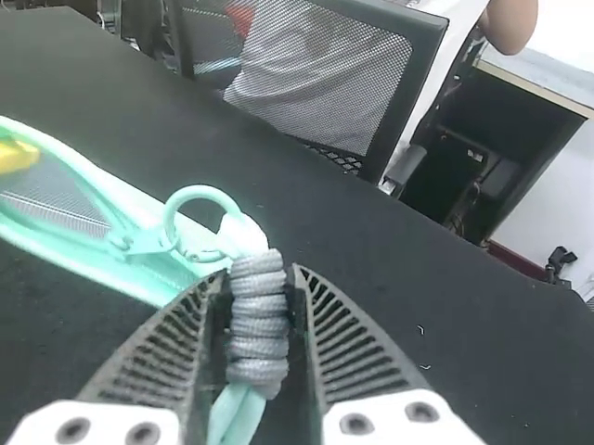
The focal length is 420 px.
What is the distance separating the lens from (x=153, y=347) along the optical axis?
0.090 m

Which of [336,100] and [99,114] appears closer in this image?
[99,114]

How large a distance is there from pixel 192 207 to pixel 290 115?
0.381 metres

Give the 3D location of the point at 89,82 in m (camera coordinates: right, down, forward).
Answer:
(-0.245, -0.163, 0.513)

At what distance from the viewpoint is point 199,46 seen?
769 millimetres

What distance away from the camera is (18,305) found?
278 mm

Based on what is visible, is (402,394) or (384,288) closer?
(402,394)

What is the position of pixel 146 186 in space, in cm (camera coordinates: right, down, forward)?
(-13.7, -2.8, 39.6)

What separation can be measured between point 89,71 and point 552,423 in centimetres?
60.0

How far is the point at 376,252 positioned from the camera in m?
0.408

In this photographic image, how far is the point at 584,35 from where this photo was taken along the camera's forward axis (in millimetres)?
1278

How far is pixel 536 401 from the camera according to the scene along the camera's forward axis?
0.323m

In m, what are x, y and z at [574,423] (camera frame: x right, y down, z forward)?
(0.214, 0.157, 0.316)

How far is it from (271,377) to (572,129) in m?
1.532

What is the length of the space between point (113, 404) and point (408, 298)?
1.083 ft

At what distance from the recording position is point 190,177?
0.423 metres

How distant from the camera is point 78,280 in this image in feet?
0.994

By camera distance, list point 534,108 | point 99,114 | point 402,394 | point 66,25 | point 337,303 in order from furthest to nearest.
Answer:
1. point 534,108
2. point 66,25
3. point 99,114
4. point 337,303
5. point 402,394

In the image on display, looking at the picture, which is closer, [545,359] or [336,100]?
[545,359]

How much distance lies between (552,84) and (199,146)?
1185 millimetres

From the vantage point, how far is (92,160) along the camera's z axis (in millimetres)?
405

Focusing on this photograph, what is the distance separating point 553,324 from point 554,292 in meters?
0.047

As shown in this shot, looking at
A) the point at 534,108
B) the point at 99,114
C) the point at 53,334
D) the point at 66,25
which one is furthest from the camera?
the point at 534,108
